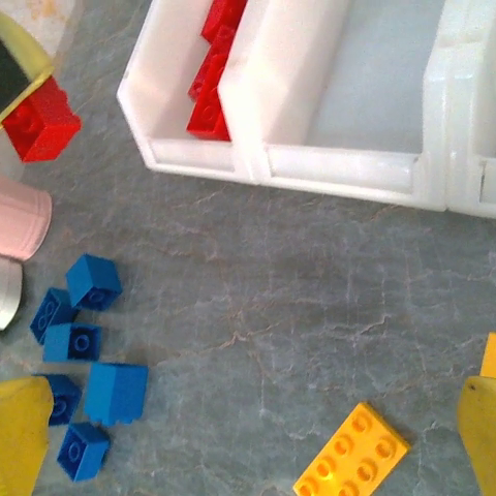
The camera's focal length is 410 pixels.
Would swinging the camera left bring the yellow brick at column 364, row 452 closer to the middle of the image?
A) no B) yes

A) no

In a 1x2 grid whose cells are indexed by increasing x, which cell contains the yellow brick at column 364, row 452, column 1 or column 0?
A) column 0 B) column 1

B) column 1

